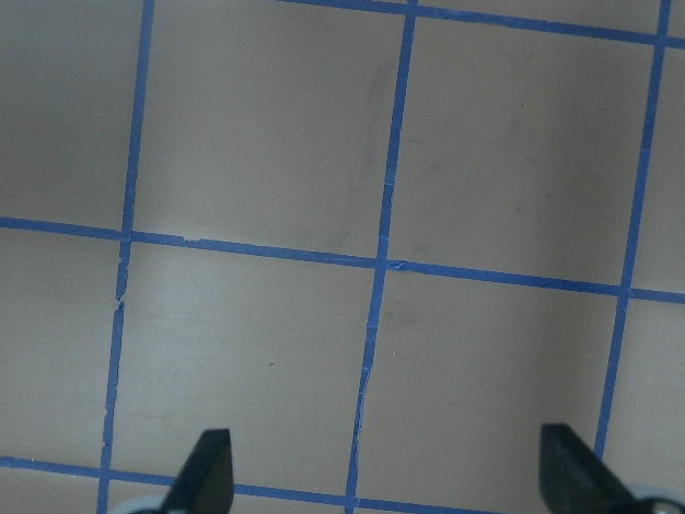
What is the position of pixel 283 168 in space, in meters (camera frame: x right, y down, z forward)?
(-0.055, -0.083, 0.476)

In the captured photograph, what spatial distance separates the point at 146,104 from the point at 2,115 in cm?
13.5

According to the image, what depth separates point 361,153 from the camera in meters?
0.475

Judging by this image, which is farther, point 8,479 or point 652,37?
point 8,479

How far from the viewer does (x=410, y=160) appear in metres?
0.476

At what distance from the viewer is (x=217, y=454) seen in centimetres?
13.2

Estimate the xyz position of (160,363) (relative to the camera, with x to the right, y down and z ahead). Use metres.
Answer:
(-0.175, 0.103, 0.490)

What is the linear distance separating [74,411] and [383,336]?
0.308m

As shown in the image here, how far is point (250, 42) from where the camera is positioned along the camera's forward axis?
0.467 metres

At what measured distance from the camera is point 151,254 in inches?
18.98

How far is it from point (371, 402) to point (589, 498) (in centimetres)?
38.9

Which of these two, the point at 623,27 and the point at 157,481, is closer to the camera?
the point at 623,27

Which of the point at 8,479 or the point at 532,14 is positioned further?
the point at 8,479

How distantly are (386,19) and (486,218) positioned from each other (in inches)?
8.10

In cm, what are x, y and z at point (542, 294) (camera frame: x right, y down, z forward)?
(19.1, 3.6, 48.5)

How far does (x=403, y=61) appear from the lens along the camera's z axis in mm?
469

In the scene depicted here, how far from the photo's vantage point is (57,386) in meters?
0.491

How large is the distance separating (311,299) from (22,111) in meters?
0.321

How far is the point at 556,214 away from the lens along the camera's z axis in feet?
1.572

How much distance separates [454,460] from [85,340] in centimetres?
37.6

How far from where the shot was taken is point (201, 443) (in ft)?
0.446
